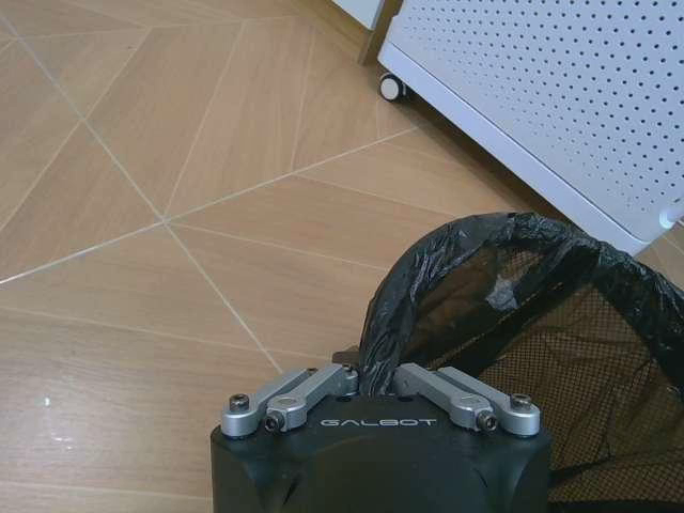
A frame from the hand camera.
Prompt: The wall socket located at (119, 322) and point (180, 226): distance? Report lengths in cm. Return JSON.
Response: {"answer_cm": null}

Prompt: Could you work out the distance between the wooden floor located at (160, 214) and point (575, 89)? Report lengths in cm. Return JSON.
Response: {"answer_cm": 58.3}

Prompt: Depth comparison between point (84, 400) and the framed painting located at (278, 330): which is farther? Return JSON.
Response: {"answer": null}

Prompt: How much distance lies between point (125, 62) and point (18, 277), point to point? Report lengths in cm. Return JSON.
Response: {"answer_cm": 41.1}

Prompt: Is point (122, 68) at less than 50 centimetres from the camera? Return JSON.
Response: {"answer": false}

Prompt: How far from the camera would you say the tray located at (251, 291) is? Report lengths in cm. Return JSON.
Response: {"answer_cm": null}

